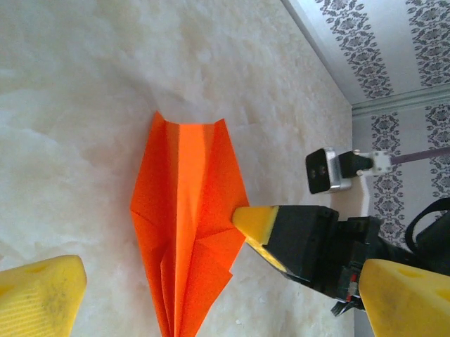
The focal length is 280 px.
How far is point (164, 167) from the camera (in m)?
0.228
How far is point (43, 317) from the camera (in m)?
0.074
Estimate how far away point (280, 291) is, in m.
0.398
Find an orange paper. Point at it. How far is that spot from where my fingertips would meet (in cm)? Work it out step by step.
Where the fingertips would meet: at (222, 271), depth ≈ 9.4 cm
Orange paper: at (190, 189), depth ≈ 21.3 cm
Ahead = object depth - fingertip depth = 21.3 - 9.4 = 11.9 cm
Right of the fingertips ≈ -2.4 cm
Down from the fingertips ≈ -2.0 cm
Distance = √(ahead² + right² + down²) = √(11.9² + (-2.4)² + (-2.0)²) = 12.3 cm
